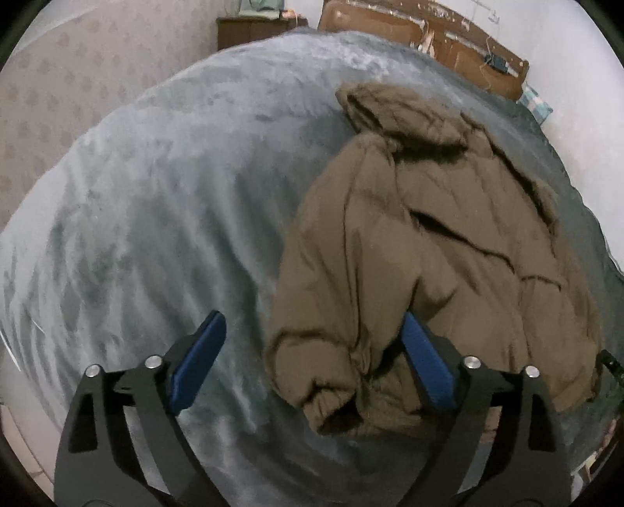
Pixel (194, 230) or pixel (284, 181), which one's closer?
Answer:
pixel (194, 230)
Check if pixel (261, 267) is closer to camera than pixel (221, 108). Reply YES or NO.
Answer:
YES
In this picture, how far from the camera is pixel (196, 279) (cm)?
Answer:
18.2
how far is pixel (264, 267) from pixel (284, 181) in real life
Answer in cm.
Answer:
11.4
